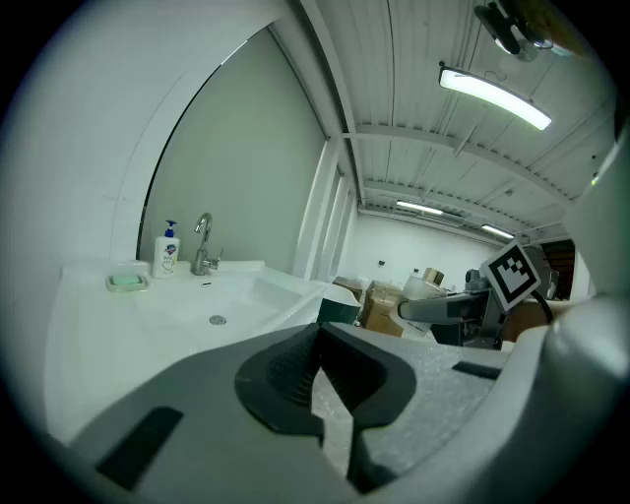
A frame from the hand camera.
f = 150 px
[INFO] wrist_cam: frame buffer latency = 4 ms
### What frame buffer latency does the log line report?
The log line reports a frame buffer latency of 4 ms.

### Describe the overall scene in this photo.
A gripper with dark jaws points toward a white sink that has a metal faucet, a pump bottle and a soap dish. Behind it is a large white room with cardboard boxes, robotic-looking equipment carrying a black-and-white square marker, and bright strip lights on the ceiling. The fisheye lens leaves the corners of the picture black.

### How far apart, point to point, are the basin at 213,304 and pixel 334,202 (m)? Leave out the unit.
2.69

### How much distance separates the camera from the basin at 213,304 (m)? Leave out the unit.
0.56

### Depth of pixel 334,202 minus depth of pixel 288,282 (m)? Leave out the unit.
1.96

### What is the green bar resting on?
A small soap dish

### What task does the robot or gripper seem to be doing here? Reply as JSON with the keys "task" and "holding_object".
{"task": "working at a bathroom sink, exact goal unclear", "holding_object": false}

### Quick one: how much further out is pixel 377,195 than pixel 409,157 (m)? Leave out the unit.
1.78

